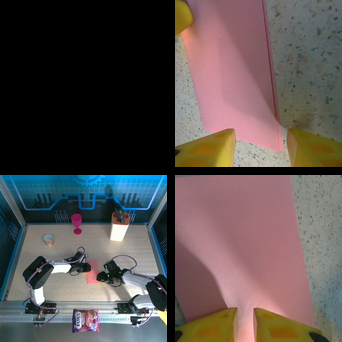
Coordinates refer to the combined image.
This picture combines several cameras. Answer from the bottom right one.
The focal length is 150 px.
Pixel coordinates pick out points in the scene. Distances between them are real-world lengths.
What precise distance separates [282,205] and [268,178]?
2.1cm

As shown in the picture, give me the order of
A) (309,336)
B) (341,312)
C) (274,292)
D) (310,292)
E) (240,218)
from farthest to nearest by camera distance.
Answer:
(341,312)
(310,292)
(274,292)
(240,218)
(309,336)

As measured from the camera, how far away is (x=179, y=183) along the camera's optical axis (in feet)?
0.23

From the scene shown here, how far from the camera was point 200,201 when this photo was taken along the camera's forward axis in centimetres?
7.5

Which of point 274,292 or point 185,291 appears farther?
point 274,292

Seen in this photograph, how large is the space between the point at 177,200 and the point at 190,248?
0.92 inches

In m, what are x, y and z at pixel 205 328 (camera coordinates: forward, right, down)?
(0.069, -0.025, 0.033)

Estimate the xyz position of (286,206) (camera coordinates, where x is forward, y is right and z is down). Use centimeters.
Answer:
(11.4, 2.0, -3.7)

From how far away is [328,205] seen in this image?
14.7 centimetres

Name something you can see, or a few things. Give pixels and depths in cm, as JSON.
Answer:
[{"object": "salmon-pink rectangle", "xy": [227, 240], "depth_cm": 8.7}]

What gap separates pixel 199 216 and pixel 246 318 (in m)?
0.07

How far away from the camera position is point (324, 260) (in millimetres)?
149

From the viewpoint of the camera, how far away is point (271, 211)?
105 millimetres

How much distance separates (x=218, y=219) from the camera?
8.2 centimetres

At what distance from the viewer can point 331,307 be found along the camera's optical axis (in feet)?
0.54

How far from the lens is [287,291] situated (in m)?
0.12

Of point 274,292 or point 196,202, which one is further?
point 274,292

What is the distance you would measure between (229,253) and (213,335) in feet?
0.14
